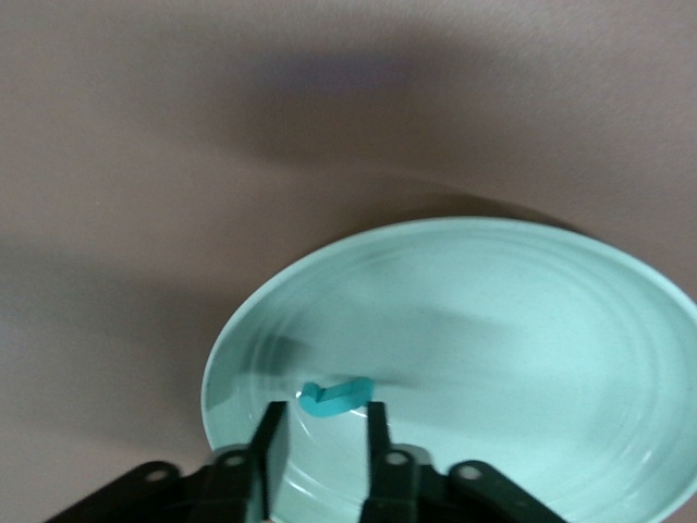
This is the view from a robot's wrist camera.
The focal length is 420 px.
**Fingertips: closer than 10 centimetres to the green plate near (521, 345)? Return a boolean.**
true

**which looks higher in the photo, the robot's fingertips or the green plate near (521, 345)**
the green plate near (521, 345)

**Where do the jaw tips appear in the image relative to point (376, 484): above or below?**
above

